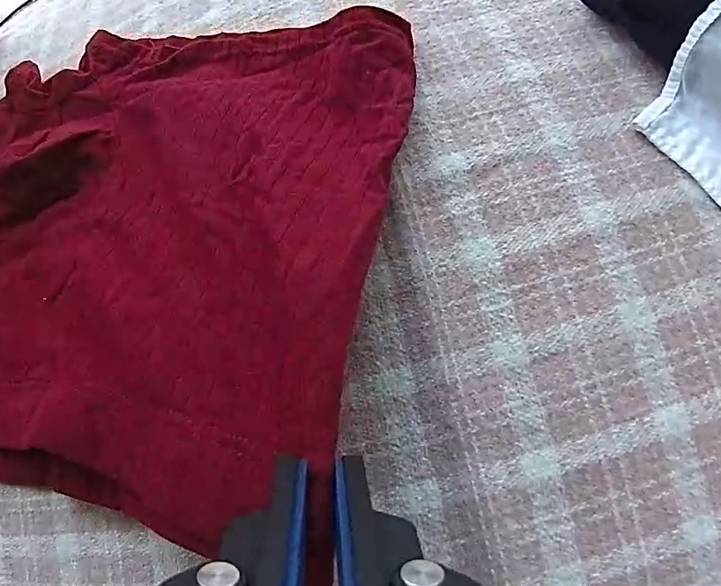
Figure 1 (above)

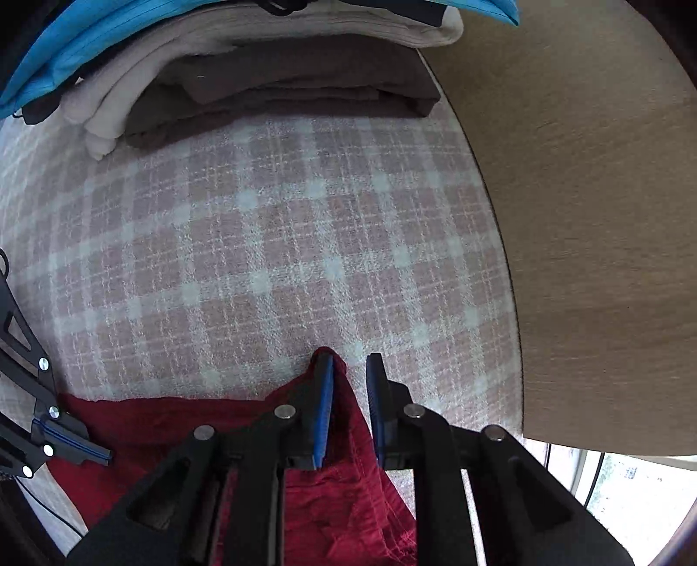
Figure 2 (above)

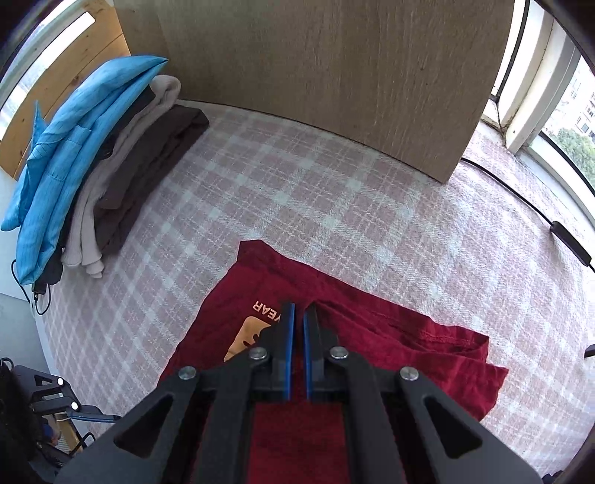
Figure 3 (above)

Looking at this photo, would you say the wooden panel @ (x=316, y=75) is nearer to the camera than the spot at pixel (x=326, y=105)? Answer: Yep
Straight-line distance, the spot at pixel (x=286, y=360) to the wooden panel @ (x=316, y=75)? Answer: Somewhere around 20.0cm.
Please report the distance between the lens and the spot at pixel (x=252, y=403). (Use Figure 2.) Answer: The spot at pixel (x=252, y=403) sits about 13.5cm away.
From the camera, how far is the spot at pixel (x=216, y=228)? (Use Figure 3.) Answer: The camera is 19.1cm from the spot at pixel (x=216, y=228).
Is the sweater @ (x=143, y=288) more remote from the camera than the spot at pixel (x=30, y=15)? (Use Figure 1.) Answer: Nope
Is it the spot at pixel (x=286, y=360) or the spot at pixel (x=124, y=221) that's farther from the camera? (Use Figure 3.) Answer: The spot at pixel (x=124, y=221) lies farther out.
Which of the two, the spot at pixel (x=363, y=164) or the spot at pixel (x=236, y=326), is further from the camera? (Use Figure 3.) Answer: Farther: the spot at pixel (x=363, y=164)
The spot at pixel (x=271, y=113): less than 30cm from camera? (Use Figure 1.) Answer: Yep
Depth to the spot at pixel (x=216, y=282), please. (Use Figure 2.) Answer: 14.0cm.
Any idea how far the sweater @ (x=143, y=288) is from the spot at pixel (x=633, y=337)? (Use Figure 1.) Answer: About 18.4cm.
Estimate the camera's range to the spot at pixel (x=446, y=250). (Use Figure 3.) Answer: I'd say 15.0cm.
